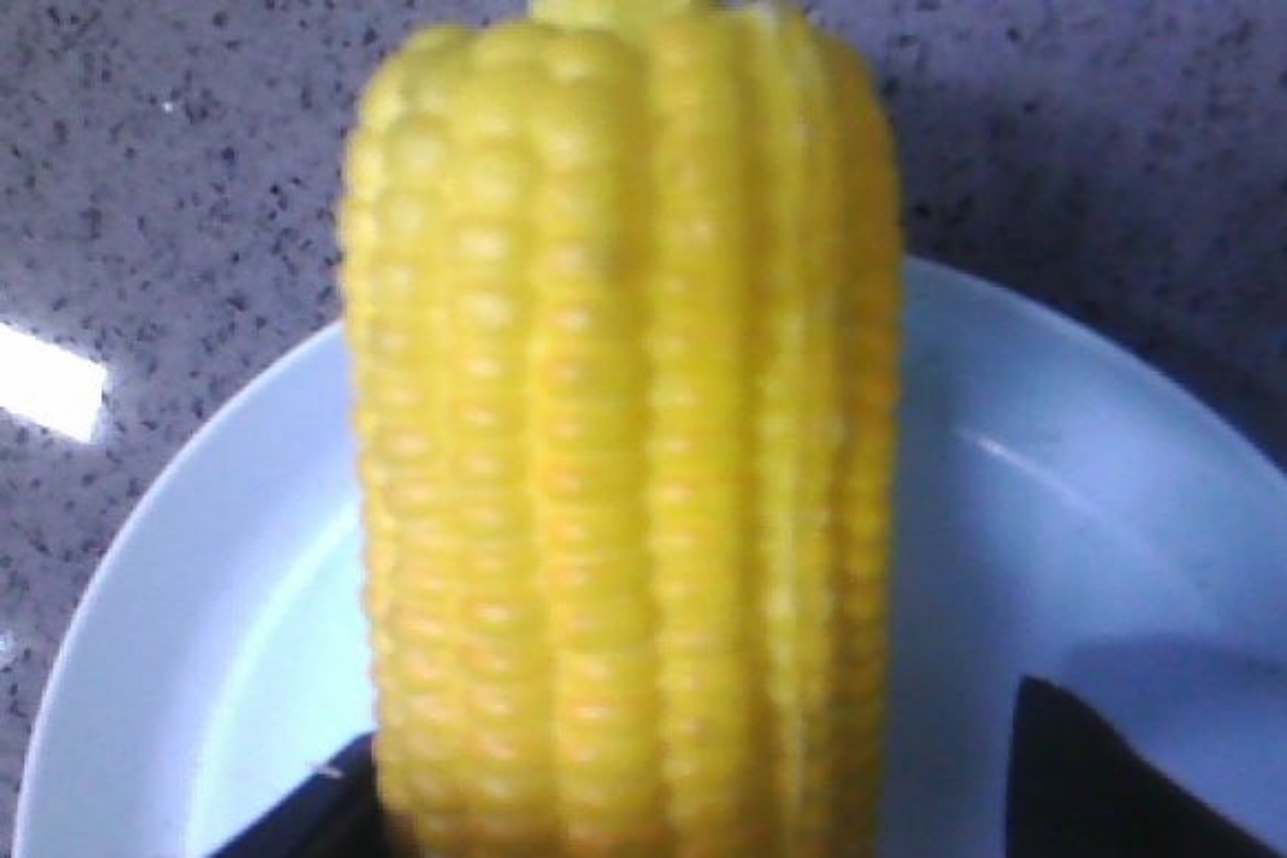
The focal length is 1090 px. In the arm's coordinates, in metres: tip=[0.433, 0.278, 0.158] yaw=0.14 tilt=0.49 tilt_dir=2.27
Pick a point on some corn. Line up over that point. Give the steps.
Corn: pixel (622, 211)
Going straight down, the gripper lands at: (728, 804)
Offset right in the picture: about 0.002 m
Offset up in the picture: about 0.053 m
Picture right, in the arm's axes = (cos(yaw), sin(yaw)) = (cos(0.14), sin(0.14)) = (0.990, 0.140)
Picture up, in the arm's axes = (-sin(yaw), cos(yaw)) = (-0.140, 0.990)
Move = offset right * picture right + offset up * picture up = 0.002 * (0.990, 0.140) + 0.053 * (-0.140, 0.990) = (-0.005, 0.053) m
Target = tip + move = (0.433, 0.278) + (-0.005, 0.053) = (0.428, 0.331) m
Length of the move = sqrt((-0.005)^2 + 0.053^2) = 0.053 m
Already lined up (within 0.02 m)? 0.053 >= 0.02, so no
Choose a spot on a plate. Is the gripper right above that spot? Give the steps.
Plate: pixel (1102, 542)
Going straight down, the gripper lands at: (728, 804)
Offset right in the picture: about 0.039 m
Offset up in the picture: about 0.028 m
Picture right, in the arm's axes = (cos(yaw), sin(yaw)) = (cos(0.14), sin(0.14)) = (0.990, 0.140)
Picture up, in the arm's axes = (-sin(yaw), cos(yaw)) = (-0.140, 0.990)
Move = offset right * picture right + offset up * picture up = 0.039 * (0.990, 0.140) + 0.028 * (-0.140, 0.990) = (0.035, 0.033) m
Target = tip + move = (0.433, 0.278) + (0.035, 0.033) = (0.468, 0.311) m
Length of the move = sqrt(0.035^2 + 0.033^2) = 0.048 m
Lined up (within 0.02 m)? 0.048 >= 0.02, so no
